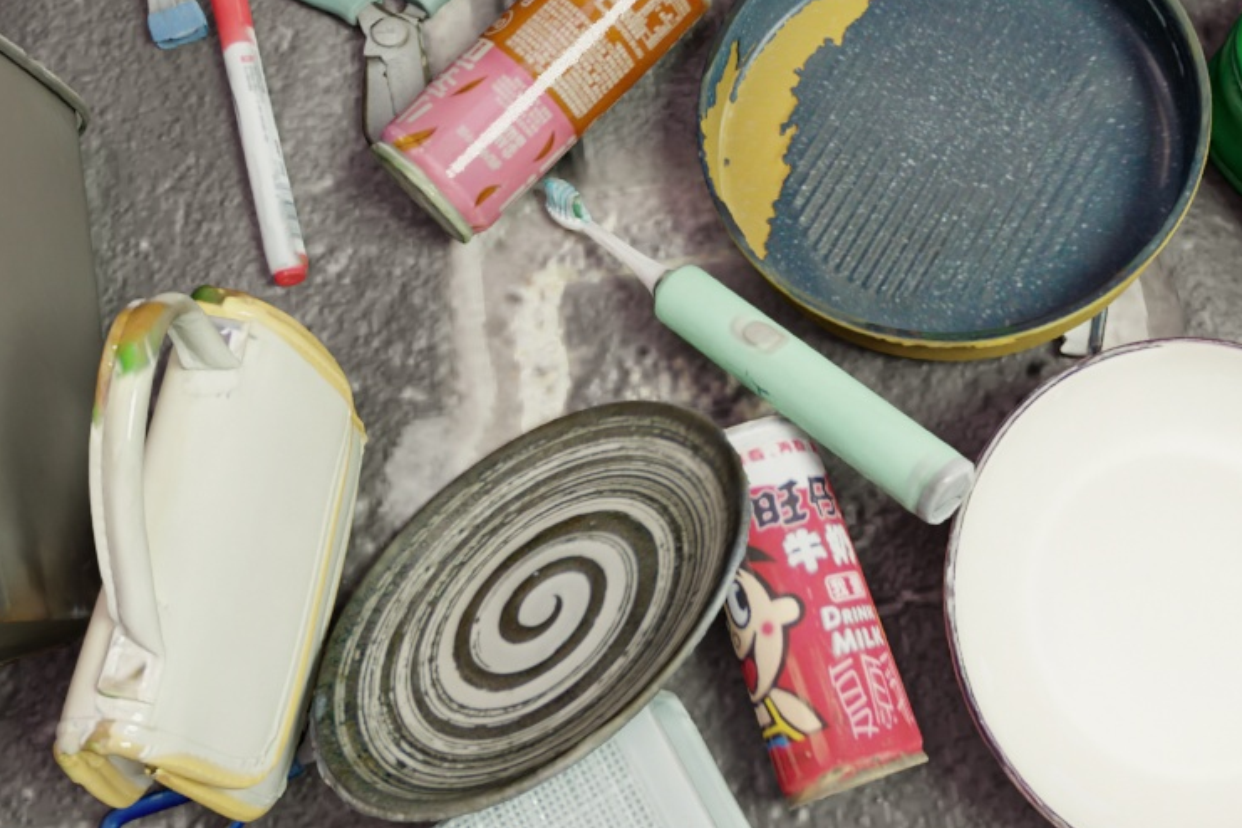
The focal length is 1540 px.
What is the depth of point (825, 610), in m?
0.54
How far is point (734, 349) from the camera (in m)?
0.57
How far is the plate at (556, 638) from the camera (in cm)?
53.8
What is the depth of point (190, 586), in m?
0.48
